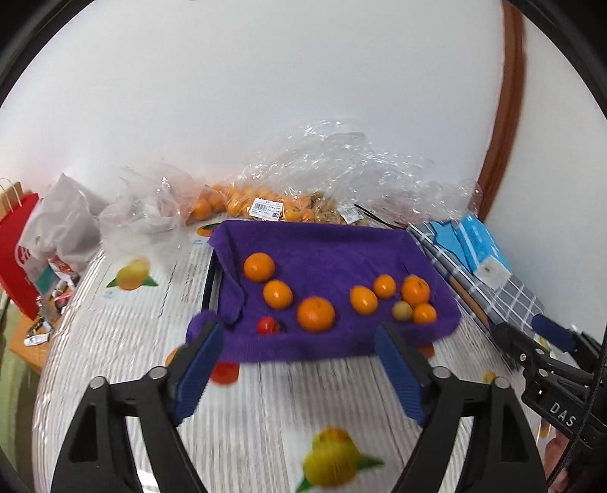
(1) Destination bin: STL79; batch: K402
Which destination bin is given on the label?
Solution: The destination bin is STL79.
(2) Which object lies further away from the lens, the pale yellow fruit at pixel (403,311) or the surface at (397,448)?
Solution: pale yellow fruit at pixel (403,311)
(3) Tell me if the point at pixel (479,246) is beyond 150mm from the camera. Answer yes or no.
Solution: Yes
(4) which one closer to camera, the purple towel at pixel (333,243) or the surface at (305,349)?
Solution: surface at (305,349)
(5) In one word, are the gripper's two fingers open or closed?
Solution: Open
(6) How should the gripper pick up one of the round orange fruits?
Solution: Gently, around its sides, without squeezing hard
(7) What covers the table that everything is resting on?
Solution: A pale fruit-print tablecloth
